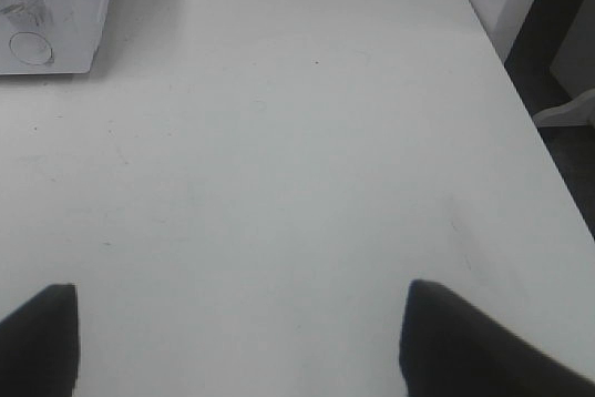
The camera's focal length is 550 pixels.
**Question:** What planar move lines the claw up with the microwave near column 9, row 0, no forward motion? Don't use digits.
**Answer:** left seven inches, up two inches

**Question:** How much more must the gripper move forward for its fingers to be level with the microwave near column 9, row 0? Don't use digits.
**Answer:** fourteen inches

